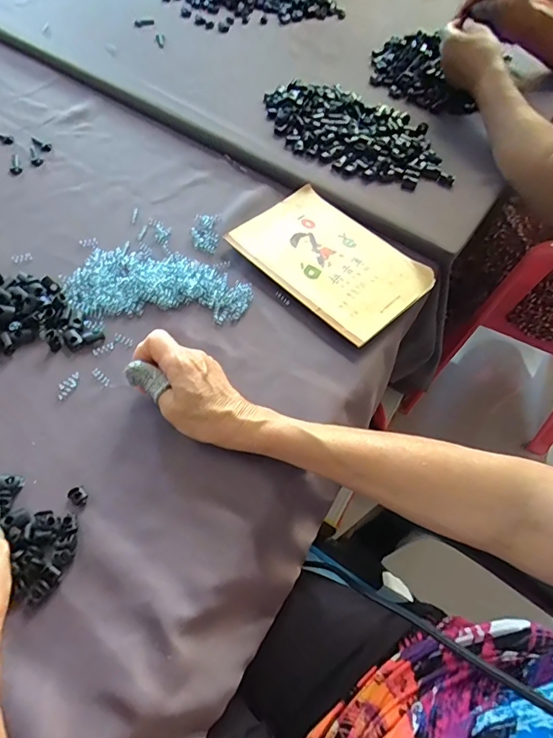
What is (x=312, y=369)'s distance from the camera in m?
0.458

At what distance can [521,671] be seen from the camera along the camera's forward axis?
308 millimetres

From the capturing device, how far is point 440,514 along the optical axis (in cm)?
33.0

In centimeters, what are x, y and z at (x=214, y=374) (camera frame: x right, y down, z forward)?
(-5.3, 0.5, 39.1)

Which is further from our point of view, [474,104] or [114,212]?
[474,104]

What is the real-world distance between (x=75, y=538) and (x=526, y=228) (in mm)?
760

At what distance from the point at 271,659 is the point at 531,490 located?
0.266m

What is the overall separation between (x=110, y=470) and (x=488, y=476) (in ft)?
0.972

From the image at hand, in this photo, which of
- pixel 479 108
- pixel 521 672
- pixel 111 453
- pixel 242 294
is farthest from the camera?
pixel 479 108

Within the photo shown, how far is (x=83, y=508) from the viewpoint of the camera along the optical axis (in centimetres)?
36.7

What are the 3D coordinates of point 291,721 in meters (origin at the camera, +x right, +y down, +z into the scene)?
(0.012, 0.289, 0.375)

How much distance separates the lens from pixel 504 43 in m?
0.836

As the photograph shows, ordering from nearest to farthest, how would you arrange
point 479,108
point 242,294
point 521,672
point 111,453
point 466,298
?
point 521,672 < point 111,453 < point 242,294 < point 479,108 < point 466,298

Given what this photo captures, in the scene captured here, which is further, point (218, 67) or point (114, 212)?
point (218, 67)

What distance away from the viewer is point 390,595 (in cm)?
51.7

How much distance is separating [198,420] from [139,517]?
0.091m

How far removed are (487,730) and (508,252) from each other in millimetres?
663

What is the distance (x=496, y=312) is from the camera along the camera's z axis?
770 millimetres

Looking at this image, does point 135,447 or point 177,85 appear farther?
point 177,85

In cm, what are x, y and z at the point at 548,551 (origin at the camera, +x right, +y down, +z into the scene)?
(17.6, 11.8, 29.5)

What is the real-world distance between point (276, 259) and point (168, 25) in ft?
2.009

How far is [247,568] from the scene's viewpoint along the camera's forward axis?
0.366 meters

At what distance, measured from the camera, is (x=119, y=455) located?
1.291 ft
